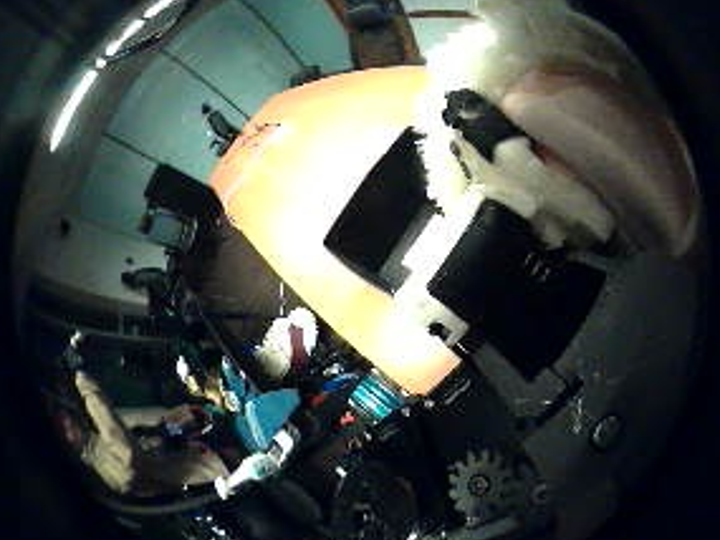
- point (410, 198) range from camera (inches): 17.6
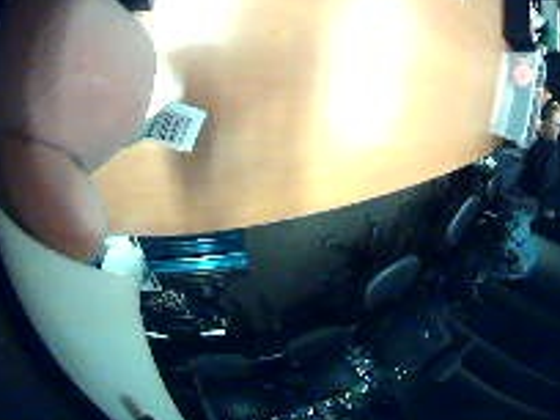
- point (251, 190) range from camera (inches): 15.8
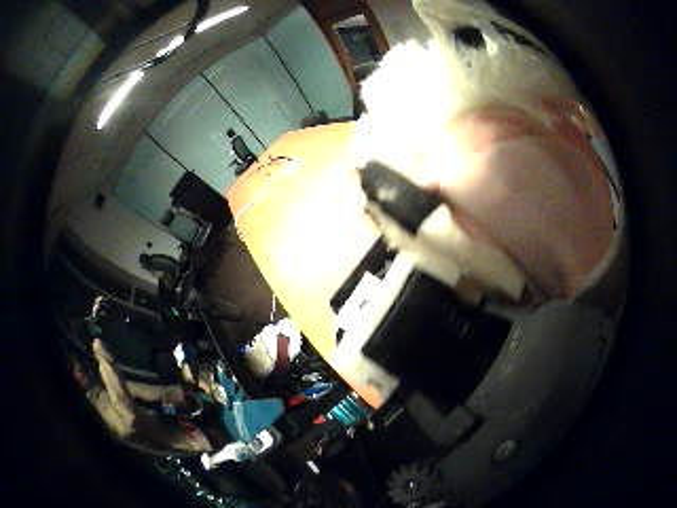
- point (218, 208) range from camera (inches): 106.9
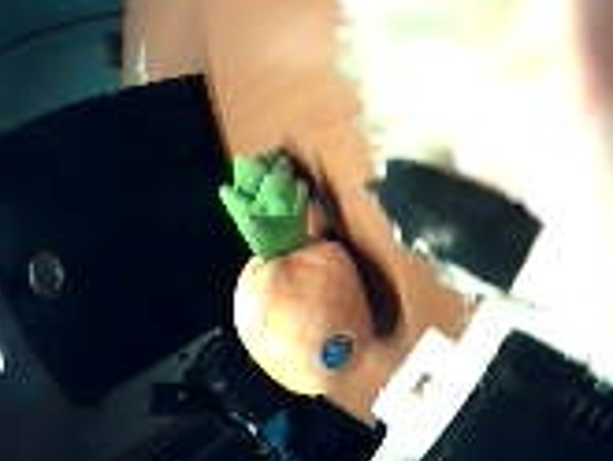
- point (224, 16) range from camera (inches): 8.4
